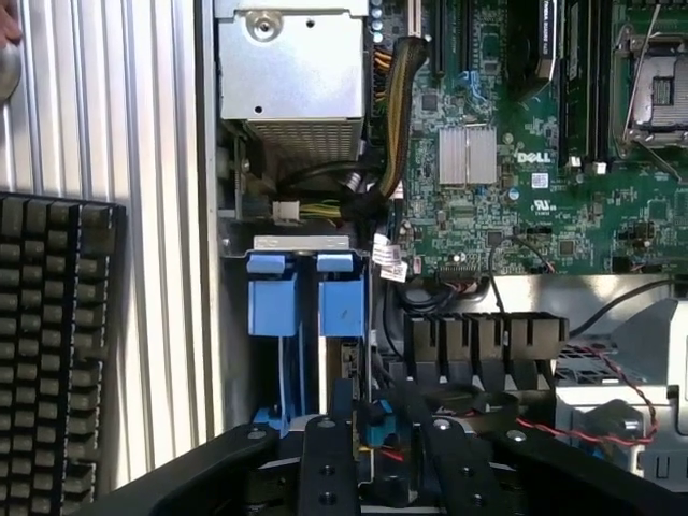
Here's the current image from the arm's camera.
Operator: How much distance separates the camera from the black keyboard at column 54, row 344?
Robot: 32.3 cm, roughly.
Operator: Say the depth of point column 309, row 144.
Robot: Point column 309, row 144 sits about 23.5 cm away.
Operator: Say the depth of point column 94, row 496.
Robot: About 34.6 cm.
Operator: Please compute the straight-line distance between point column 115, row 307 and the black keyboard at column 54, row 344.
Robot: It comes to 5.0 cm.
